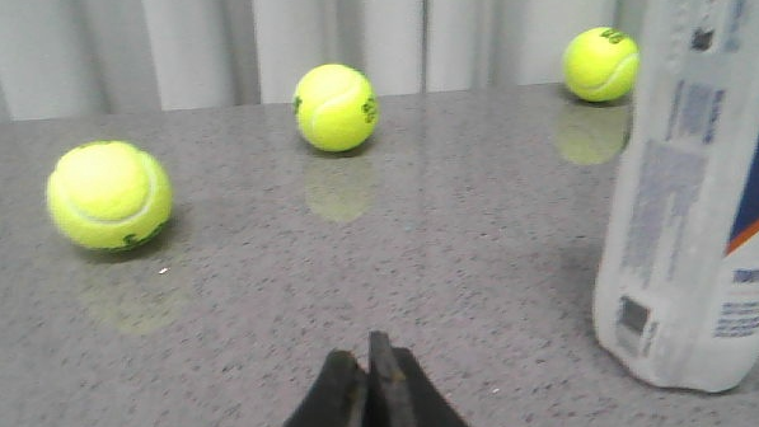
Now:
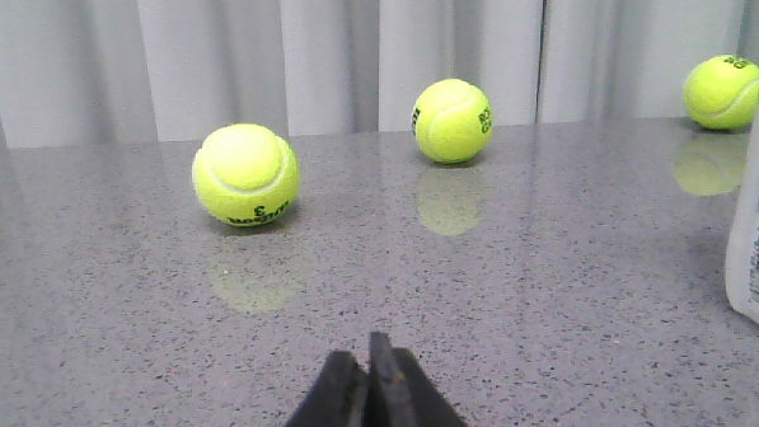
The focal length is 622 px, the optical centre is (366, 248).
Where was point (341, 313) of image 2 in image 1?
[224, 371]
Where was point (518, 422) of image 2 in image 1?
out of view
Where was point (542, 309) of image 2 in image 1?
[426, 352]
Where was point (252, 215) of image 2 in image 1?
[121, 244]
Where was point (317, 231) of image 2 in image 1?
[197, 254]
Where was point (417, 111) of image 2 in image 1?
[298, 99]
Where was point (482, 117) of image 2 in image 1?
[366, 107]
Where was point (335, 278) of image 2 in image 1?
[217, 322]
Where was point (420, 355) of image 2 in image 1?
hidden
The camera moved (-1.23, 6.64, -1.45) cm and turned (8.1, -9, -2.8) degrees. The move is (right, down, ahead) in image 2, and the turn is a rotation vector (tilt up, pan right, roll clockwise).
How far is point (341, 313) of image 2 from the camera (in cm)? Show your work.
Same point in image 1: (224, 371)
Lens distortion: small
With the camera's turn undone = (224, 371) rotated by (-8.1, 9, 2.8) degrees = (313, 457)
Shift in y = 457 - 313 = 144 px
Pixels from centre = 457 - 248 = 209 px
Depth = (focal length · move down - pixels from centre · move ahead) / shift = (622 · 6.64 - 209 · (-1.45)) / 144 = (4130.08 - (-303.05)) / 144 = 4433.13 / 144 = 30.8 cm
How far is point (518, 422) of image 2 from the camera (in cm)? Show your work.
Same point in image 1: out of view, so can't triangulate
Estimated depth ≈ 22.8 cm
